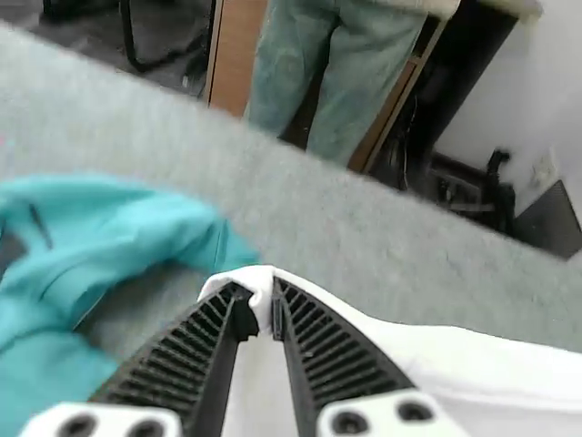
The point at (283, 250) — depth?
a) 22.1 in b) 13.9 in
b
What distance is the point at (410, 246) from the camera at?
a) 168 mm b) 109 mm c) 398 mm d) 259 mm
c
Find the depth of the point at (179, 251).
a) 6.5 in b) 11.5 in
b
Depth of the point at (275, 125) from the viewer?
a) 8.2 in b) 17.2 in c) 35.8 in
c
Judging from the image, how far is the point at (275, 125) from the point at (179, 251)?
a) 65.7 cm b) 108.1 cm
a
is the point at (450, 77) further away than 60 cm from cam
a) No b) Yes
b
